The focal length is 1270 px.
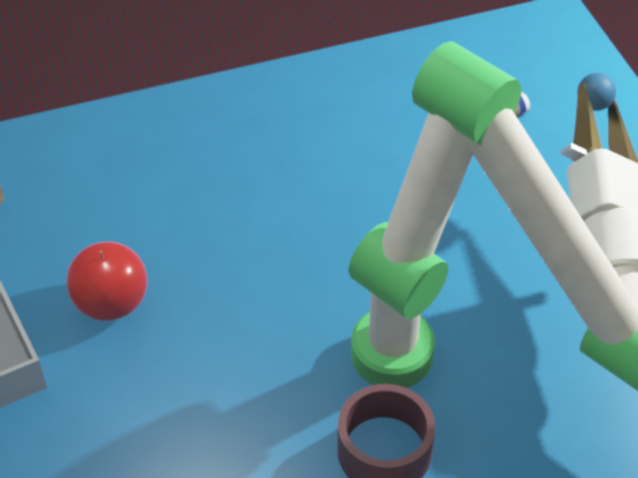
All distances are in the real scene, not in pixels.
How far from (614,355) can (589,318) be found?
1.64 inches

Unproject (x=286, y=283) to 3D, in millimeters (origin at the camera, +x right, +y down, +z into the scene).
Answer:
(-35, 47, 1356)

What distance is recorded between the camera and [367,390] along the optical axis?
121.0 centimetres

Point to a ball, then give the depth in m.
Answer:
(599,90), 1.298 m

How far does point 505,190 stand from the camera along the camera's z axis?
1100mm

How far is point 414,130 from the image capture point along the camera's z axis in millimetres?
1504

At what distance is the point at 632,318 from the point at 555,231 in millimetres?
114

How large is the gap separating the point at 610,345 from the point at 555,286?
209 millimetres

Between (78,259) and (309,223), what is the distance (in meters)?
0.267

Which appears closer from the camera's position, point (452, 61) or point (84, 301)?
point (452, 61)

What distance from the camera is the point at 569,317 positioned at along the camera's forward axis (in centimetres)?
132.7

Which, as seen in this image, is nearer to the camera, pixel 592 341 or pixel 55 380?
pixel 592 341

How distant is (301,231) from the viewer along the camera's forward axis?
1.403m

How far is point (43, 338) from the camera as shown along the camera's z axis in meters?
1.309

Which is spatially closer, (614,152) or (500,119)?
(500,119)

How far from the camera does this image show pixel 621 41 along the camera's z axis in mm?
2522

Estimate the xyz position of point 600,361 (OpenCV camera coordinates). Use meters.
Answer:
(0.259, 0.113, 1.167)

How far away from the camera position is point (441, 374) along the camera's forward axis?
1.280 m
